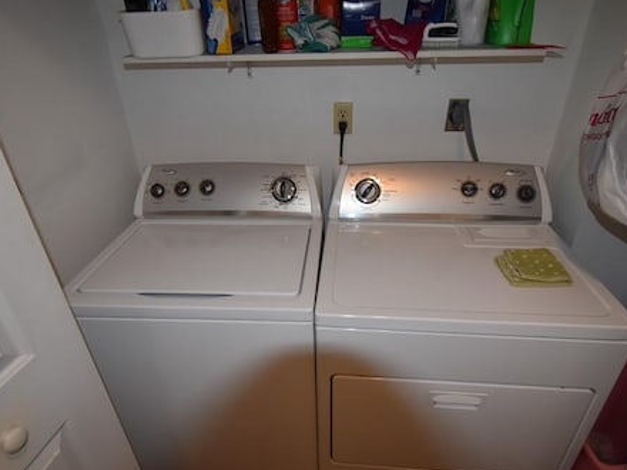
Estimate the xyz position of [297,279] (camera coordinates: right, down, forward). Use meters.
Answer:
(-0.04, 0.12, 1.03)

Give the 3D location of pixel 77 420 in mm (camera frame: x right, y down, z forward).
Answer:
(-495, 392, 799)

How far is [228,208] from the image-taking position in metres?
1.35

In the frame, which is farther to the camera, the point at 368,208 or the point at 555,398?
the point at 368,208

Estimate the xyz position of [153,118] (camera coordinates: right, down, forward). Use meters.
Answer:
(-0.62, -0.44, 1.53)

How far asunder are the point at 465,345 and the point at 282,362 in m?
0.45

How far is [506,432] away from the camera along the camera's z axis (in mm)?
1045

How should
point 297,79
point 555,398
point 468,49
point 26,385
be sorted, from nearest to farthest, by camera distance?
point 26,385
point 555,398
point 468,49
point 297,79

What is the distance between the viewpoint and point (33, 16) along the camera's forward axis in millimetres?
1086

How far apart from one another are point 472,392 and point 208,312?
70 centimetres

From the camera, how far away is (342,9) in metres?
1.20

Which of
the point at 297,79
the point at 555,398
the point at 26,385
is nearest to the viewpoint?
the point at 26,385

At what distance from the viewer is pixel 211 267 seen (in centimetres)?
109

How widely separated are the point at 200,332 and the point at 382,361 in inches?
18.2

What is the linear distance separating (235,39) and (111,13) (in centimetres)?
48

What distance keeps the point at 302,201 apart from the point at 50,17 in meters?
0.90

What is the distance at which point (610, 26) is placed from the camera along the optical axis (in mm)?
1142

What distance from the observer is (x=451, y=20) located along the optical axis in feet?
3.96

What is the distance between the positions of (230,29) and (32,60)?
1.76 ft

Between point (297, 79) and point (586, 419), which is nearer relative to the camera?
point (586, 419)

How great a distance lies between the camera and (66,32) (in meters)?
1.21

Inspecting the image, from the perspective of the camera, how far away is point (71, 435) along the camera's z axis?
79cm

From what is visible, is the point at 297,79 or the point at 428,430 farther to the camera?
the point at 297,79
